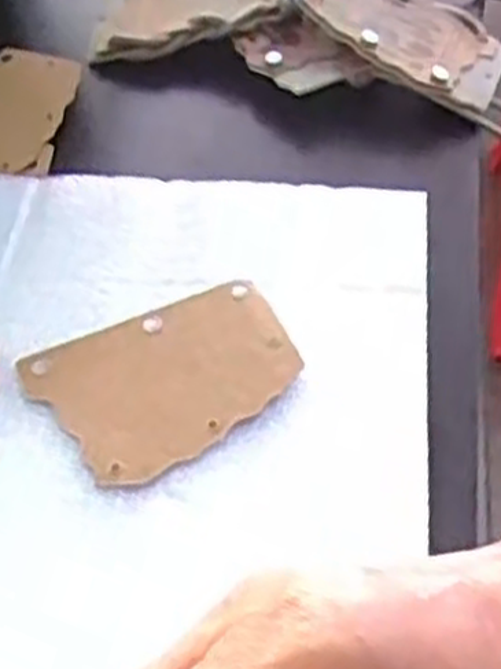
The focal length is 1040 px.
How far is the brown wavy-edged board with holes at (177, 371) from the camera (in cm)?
31.5
